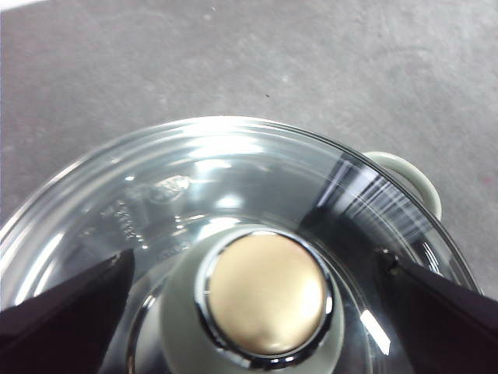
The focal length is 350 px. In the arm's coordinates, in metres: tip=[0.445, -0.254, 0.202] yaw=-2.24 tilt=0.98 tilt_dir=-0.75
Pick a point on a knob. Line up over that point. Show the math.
Knob: at (268, 293)
Going straight down, the gripper lands at: (254, 258)
Offset right in the image ~ 0.005 m
Offset up in the image ~ -0.015 m
Image right, in the arm's axes = (cos(yaw), sin(yaw)) = (cos(-2.24), sin(-2.24)) = (-0.620, -0.784)
Image up, in the arm's axes = (-sin(yaw), cos(yaw)) = (0.784, -0.620)
Move = offset right * image right + offset up * image up = 0.005 * (-0.620, -0.784) + (-0.015) * (0.784, -0.620) = (-0.015, 0.005) m
Target = tip + move = (0.445, -0.254) + (-0.015, 0.005) = (0.430, -0.249) m
Length of the move = sqrt((-0.015)**2 + 0.005**2) = 0.016 m
Already lined up (within 0.02 m)? 0.016 < 0.02, so yes
